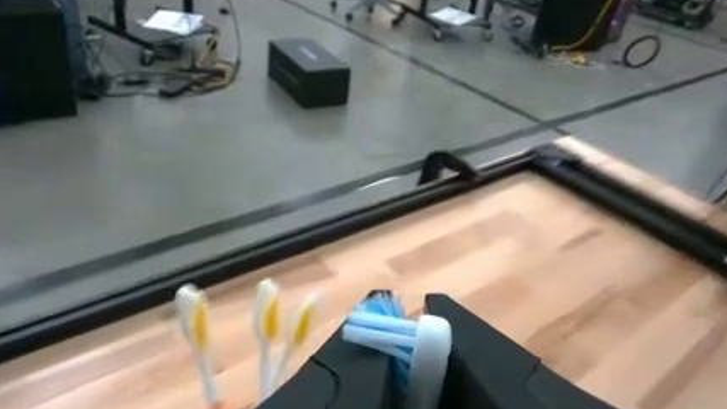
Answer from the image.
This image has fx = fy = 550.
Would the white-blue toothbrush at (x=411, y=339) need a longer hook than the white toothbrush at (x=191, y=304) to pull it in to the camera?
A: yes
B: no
B: no
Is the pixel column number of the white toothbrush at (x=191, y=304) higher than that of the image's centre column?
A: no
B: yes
A: no
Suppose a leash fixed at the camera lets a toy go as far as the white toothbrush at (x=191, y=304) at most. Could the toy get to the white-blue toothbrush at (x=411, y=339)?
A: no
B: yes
B: yes
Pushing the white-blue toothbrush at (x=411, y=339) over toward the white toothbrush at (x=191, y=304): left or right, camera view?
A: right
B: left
B: left
